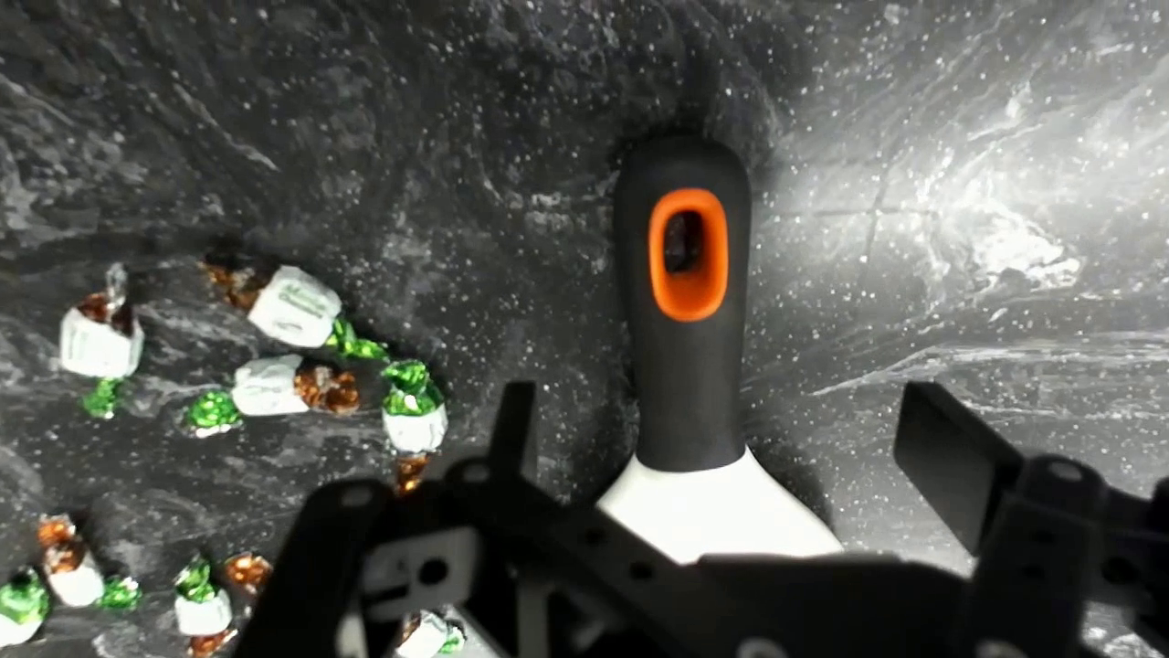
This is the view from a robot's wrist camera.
The width across the orange-lined hollow works out to 2.1 centimetres.
The width across the handle works out to 3.4 centimetres.
Judging from the image, the orange-lined hollow is about 3.6 centimetres long.
As the crow flies, the orange-lined hollow near (691, 289) to the handle near (683, 185) is 3.0 centimetres.
Seen from the camera, the handle lies at a depth of 16.8 centimetres.
The estimated depth of the orange-lined hollow from the camera is 18.5 centimetres.
